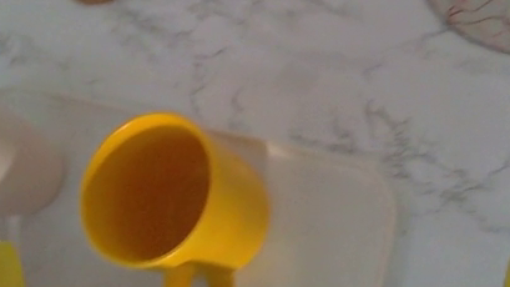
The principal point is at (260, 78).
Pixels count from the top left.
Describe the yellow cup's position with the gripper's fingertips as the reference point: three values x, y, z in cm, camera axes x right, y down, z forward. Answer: (-6.0, 4.4, 24.9)
